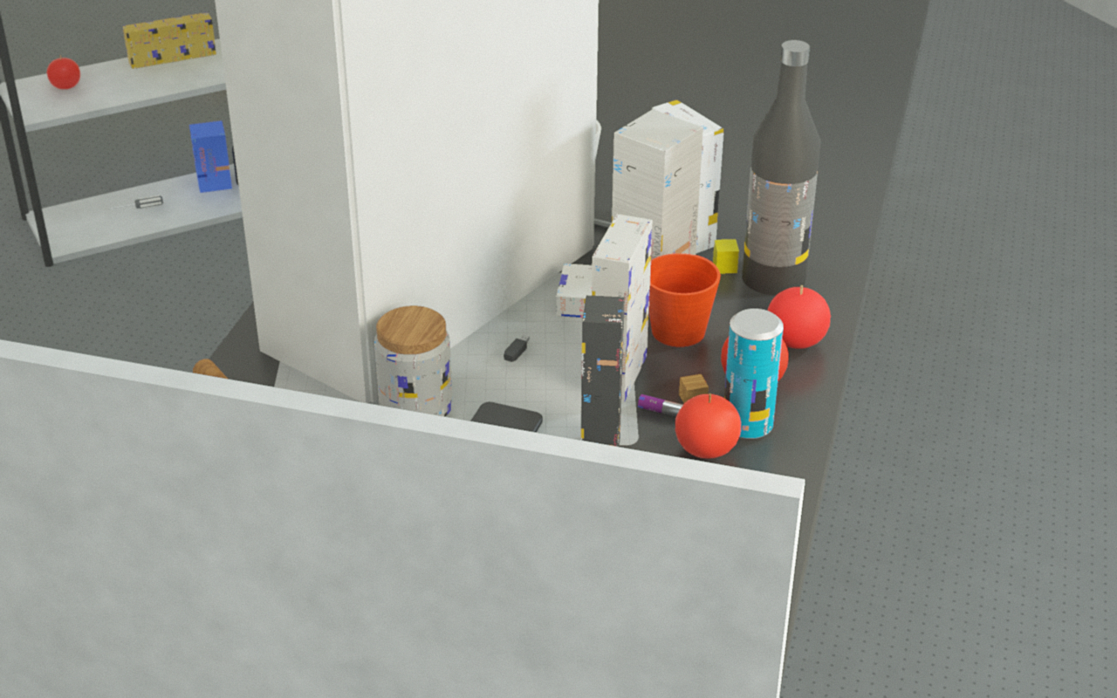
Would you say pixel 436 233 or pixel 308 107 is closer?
pixel 308 107

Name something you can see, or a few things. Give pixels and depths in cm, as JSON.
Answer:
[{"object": "block", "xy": [726, 256], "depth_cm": 193.0}, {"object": "box", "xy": [660, 179], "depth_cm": 181.4}]

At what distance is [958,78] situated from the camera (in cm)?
404.2

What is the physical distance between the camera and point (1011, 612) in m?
2.51

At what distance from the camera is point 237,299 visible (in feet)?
10.56

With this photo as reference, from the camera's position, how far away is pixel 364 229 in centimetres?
161.4

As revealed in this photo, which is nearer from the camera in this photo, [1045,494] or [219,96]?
[1045,494]

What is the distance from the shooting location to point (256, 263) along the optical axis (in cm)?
173.4

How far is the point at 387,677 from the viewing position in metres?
1.30

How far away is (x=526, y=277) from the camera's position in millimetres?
1890

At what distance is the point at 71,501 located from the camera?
50.56 inches

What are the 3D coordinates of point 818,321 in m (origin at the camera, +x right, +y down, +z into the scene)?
(0.287, -0.030, 1.780)

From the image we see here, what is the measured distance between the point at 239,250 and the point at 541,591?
2.30m

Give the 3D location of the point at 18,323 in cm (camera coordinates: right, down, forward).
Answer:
(-105.3, -5.0, 315.1)

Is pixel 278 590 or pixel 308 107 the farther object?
pixel 308 107

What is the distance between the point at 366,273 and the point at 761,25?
1109 millimetres

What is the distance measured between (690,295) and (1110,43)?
112.87 inches

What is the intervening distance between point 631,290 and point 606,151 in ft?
1.86
